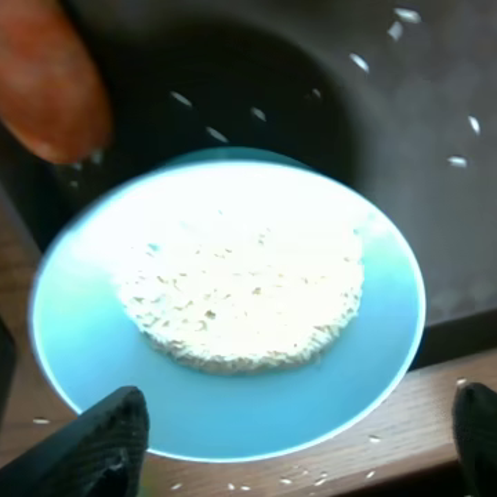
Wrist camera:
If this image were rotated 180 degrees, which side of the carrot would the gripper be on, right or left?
left
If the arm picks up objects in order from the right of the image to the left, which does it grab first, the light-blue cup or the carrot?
the light-blue cup
